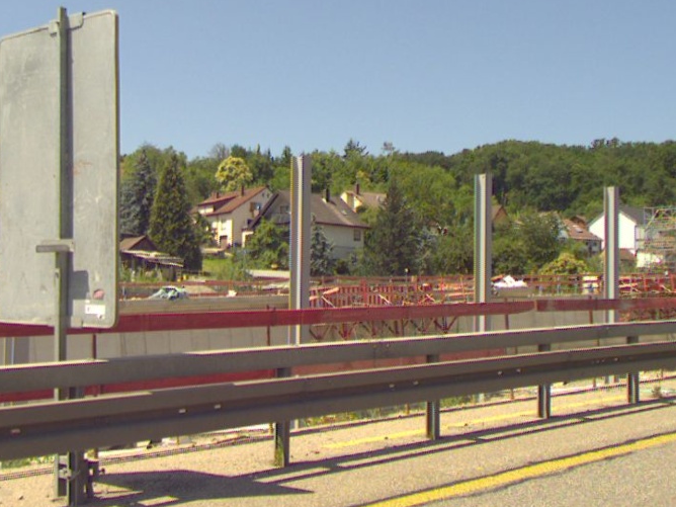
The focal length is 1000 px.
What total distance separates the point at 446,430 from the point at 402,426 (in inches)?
17.4

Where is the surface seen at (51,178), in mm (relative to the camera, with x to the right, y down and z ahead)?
(-2001, -506, 6779)

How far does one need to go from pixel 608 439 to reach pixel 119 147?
5222 millimetres

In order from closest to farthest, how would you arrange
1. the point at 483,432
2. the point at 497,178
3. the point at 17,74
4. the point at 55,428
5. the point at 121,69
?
the point at 121,69, the point at 17,74, the point at 483,432, the point at 497,178, the point at 55,428

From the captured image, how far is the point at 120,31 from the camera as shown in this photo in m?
6.43

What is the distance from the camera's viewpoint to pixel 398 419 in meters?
10.4

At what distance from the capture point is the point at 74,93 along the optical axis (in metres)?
6.63

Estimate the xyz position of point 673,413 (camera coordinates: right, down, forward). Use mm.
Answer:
(3367, 1591, 11150)

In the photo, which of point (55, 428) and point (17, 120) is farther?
point (55, 428)

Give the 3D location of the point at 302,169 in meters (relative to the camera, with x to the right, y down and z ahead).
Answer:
(-0.60, -1.24, 15.48)

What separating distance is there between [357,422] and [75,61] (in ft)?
16.0

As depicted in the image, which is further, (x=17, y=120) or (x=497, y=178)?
(x=497, y=178)

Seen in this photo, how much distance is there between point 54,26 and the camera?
673 cm

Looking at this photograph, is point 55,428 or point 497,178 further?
point 55,428

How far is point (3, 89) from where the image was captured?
7022 mm

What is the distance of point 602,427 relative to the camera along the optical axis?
33.0 feet

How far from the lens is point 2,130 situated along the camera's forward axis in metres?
7.05

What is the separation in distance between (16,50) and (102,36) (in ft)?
3.01

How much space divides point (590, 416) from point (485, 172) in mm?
9078

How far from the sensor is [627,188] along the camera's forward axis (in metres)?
23.3

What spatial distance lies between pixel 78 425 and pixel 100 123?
104ft

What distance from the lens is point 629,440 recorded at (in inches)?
362

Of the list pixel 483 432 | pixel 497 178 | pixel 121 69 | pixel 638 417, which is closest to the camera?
pixel 121 69
